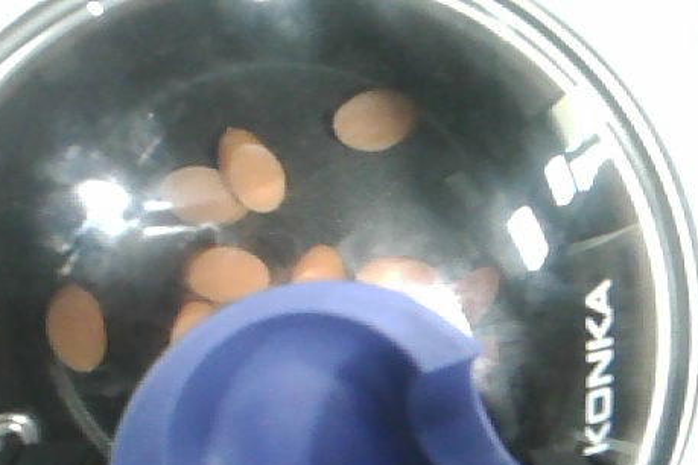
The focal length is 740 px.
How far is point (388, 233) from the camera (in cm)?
23.4
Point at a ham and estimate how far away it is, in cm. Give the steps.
Pixel: (257, 177)
Edge pixels: (234, 146), (278, 209)
Size in pixels = √((278 − 234)² + (209 − 146)²) = 77 px
True size ≈ 2.2 cm
Depth = focal length × true size ÷ size in pixels = 740 × 2.2 ÷ 77 = 21.1 cm
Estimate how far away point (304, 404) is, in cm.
10.7
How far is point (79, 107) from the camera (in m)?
0.190
